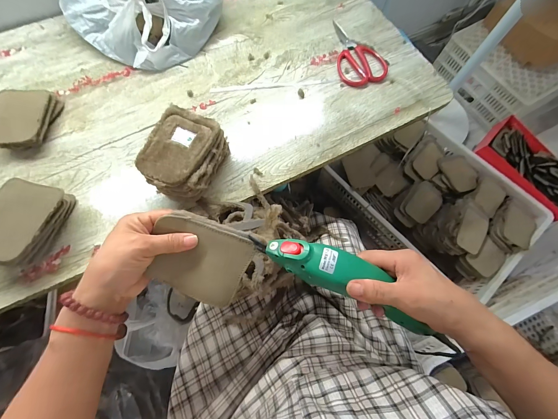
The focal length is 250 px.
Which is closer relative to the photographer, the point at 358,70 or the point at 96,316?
the point at 96,316

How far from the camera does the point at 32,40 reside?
56.6cm

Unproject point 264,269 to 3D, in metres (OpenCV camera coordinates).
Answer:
(-0.020, 0.082, 0.348)

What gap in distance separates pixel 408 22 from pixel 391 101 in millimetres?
1370

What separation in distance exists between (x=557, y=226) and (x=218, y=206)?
1.36 meters

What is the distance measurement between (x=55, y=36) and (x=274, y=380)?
32.19 inches

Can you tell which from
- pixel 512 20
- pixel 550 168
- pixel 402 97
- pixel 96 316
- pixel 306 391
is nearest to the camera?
pixel 96 316

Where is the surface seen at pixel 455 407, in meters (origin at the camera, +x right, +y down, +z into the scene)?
(0.150, 0.169, 0.217)

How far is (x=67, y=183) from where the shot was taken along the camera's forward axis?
44.2cm

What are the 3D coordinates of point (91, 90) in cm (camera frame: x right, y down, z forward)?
(-37.9, -24.2, 51.6)

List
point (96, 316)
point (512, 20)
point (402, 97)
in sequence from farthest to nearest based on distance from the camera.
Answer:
point (512, 20) > point (402, 97) > point (96, 316)

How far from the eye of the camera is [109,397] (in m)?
0.58

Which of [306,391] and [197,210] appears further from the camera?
[197,210]

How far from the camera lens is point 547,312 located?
82.7cm

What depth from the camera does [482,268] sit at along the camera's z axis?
2.430 feet

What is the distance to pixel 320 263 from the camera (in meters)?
0.26

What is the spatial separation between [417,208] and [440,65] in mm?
789

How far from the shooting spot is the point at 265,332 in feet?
1.28

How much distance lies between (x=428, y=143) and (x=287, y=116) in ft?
2.04

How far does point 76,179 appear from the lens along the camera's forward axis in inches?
17.50

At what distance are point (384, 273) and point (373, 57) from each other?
1.574ft

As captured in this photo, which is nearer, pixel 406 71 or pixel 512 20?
pixel 406 71

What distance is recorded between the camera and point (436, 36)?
52.70 inches
